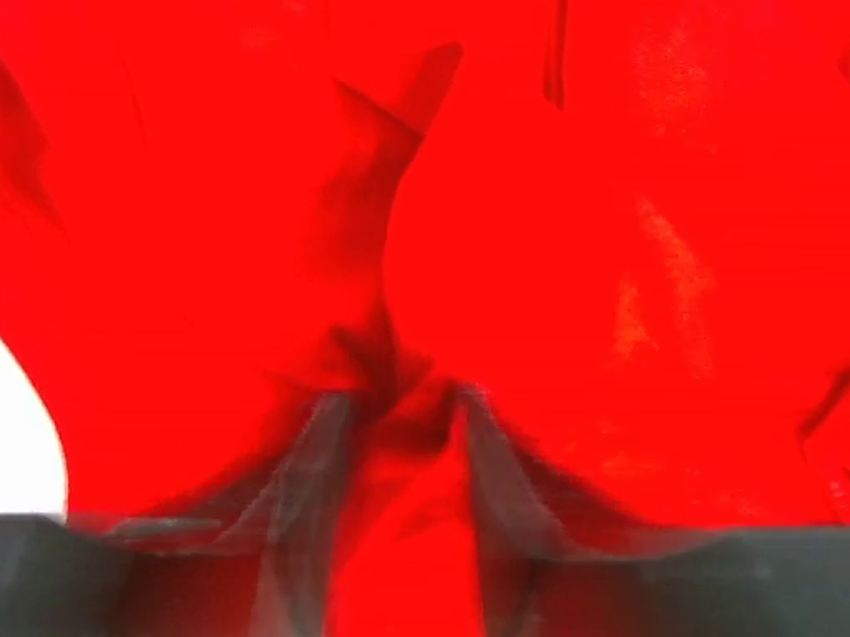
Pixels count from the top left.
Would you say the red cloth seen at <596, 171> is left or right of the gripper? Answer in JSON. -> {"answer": "right"}
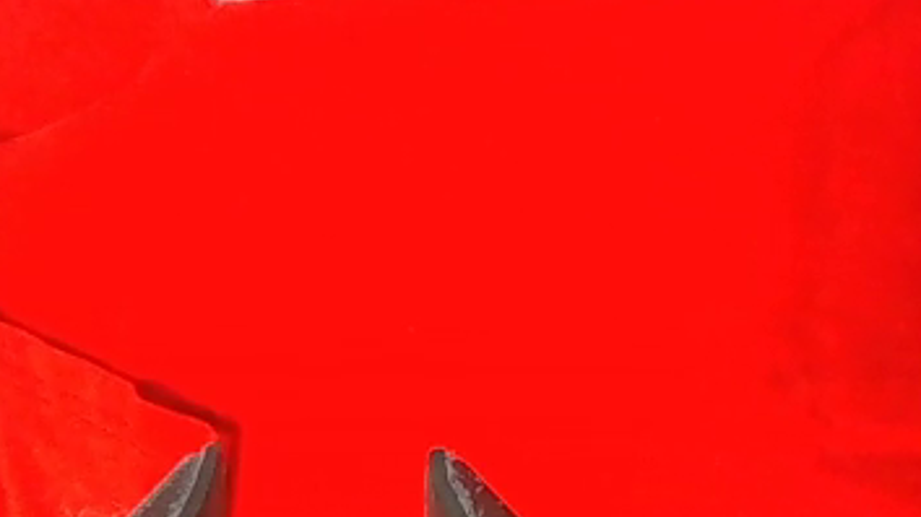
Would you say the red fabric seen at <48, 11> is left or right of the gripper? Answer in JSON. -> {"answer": "left"}
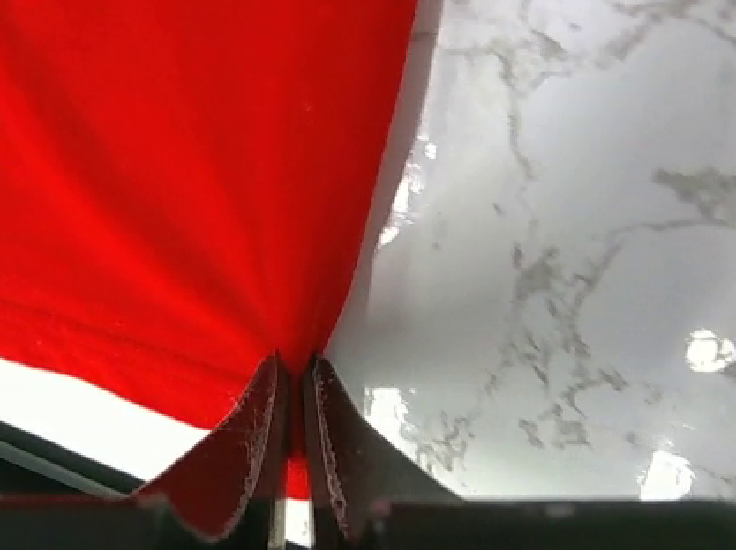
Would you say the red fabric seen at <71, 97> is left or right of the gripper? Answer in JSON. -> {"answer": "left"}
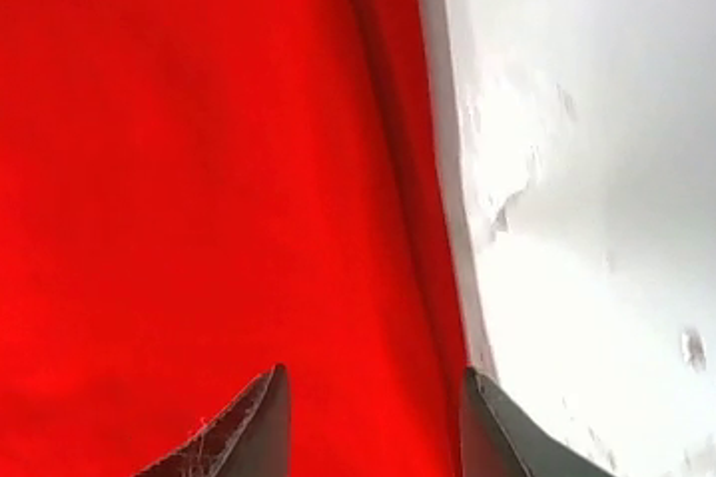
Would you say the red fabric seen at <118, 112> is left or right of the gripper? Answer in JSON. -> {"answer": "left"}
